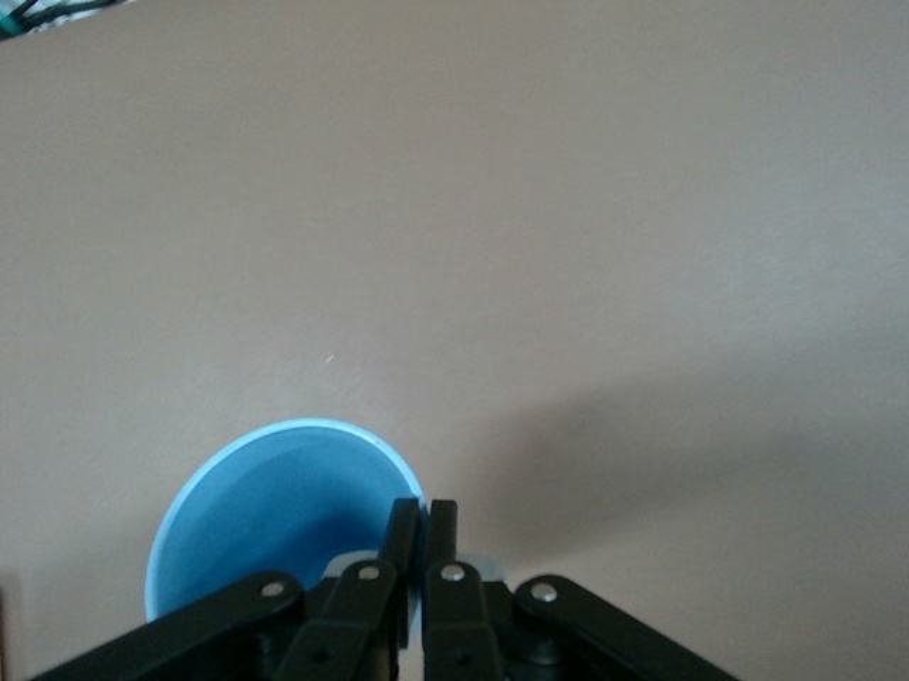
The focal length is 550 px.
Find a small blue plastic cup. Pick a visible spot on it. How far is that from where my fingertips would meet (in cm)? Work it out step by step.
Where the fingertips would meet: at (424, 554), depth ≈ 16.4 cm
Small blue plastic cup: at (301, 493), depth ≈ 18.2 cm
Forward = object depth - fingertip depth = 18.2 - 16.4 = 1.8 cm
Right of the fingertips ≈ -4.2 cm
Down from the fingertips ≈ -1.4 cm
Straight-line distance = √(forward² + right² + down²) = √(1.8² + (-4.2)² + (-1.4)²) = 4.8 cm
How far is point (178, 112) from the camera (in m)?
0.415
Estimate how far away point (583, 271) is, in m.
0.369
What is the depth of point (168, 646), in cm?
9.5
